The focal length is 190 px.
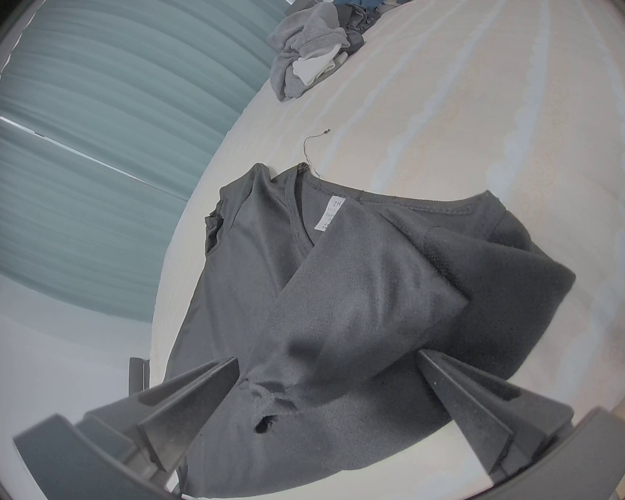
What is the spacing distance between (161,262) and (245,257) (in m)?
2.04

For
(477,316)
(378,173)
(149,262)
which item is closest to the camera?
(477,316)

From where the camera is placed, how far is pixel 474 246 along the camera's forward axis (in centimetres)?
7.0

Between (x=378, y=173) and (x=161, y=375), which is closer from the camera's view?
(x=378, y=173)

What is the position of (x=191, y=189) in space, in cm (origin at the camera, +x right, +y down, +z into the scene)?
(-99.3, -50.2, 143.2)

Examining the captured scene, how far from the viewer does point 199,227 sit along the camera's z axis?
53.0 cm

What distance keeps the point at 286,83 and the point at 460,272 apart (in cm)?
47.7

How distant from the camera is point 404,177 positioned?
12.1 centimetres

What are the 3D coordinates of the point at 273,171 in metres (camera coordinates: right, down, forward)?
(-0.057, -0.113, 0.271)

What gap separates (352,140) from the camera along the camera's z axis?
0.567ft

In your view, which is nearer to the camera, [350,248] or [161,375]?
[350,248]

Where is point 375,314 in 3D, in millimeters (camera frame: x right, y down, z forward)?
(30, 31, 88)

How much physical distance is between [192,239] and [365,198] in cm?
58.3

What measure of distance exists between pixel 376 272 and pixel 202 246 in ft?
1.44

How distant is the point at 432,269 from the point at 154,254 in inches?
86.07

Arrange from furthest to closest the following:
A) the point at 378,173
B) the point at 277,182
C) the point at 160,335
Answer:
the point at 160,335, the point at 277,182, the point at 378,173

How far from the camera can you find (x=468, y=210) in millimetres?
82

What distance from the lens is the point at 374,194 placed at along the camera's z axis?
13.3cm

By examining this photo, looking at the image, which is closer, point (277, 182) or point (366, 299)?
point (366, 299)

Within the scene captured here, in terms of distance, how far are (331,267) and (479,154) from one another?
0.378 ft

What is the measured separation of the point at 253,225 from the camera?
225 millimetres

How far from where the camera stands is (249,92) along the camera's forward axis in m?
1.19

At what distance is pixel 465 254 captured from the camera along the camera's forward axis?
0.237 ft
